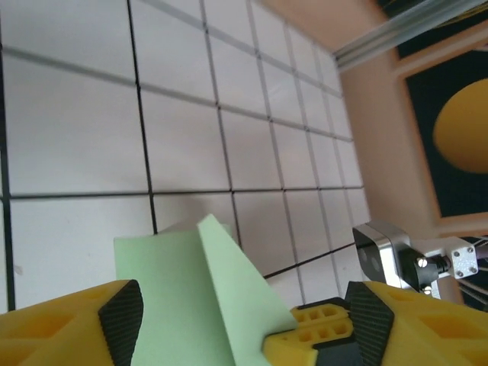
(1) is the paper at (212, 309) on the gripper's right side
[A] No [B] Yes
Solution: A
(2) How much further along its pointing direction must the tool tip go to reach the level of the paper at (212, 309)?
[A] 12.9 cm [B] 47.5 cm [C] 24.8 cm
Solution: A
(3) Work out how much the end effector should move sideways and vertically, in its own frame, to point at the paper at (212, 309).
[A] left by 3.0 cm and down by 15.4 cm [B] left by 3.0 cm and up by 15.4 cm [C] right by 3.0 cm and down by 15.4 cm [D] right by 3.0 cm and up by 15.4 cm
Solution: A
